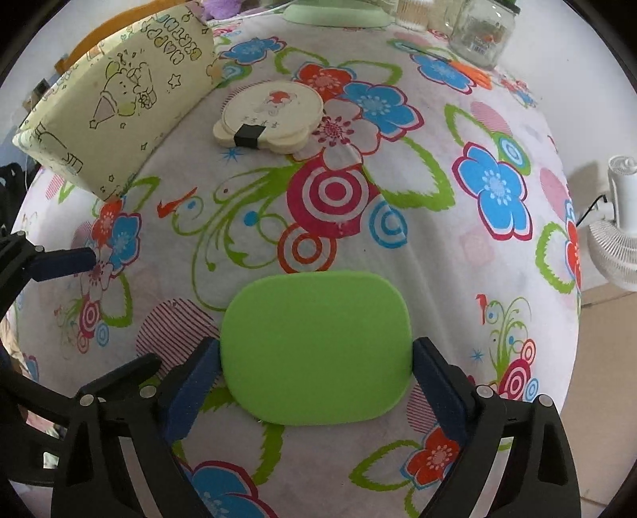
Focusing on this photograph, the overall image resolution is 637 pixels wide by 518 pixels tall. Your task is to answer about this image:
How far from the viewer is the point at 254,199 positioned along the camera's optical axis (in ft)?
0.440

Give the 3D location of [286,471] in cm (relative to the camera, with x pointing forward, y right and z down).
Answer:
(9.7, -1.6, 10.4)

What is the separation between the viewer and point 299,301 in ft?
0.367

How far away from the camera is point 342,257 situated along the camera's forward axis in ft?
0.410

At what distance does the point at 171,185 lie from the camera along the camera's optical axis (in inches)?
5.45

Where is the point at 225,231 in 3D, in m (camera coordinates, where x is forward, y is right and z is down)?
(0.129, -0.051, -0.023)

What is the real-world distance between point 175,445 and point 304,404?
0.086 metres

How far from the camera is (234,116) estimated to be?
142 millimetres

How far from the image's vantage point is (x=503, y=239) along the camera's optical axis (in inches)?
5.07

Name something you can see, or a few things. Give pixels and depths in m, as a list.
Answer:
- bear-shaped cream box (271, 114): 0.142 m
- flowered tablecloth (398, 159): 0.142 m

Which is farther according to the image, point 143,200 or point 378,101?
point 378,101

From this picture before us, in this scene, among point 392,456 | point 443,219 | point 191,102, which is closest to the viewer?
point 392,456

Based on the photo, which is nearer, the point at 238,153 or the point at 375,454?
the point at 375,454

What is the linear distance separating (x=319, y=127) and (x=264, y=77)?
0.307 feet

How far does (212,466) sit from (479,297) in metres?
0.181

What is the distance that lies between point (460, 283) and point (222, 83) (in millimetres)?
255

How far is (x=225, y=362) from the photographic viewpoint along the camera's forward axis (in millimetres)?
105

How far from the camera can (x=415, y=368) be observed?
10.3 centimetres
